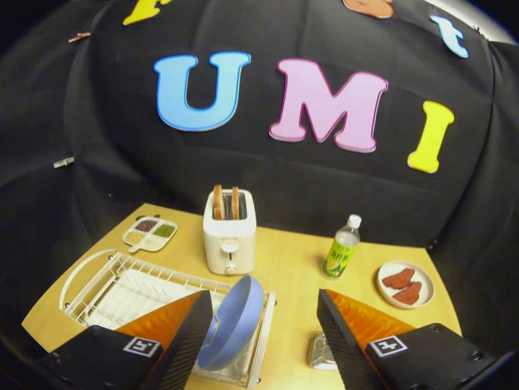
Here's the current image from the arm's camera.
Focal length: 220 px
**If a plate must go to the right of both the bottle at (346,240) and the toaster at (229,231) in the image, which one must it go beside, the bottle at (346,240) or the toaster at (229,231)?**
the bottle

**Which way, left or right in the image, would the bottle at (346,240) be shoved if the toaster at (229,231) were pushed straight into it?**
right

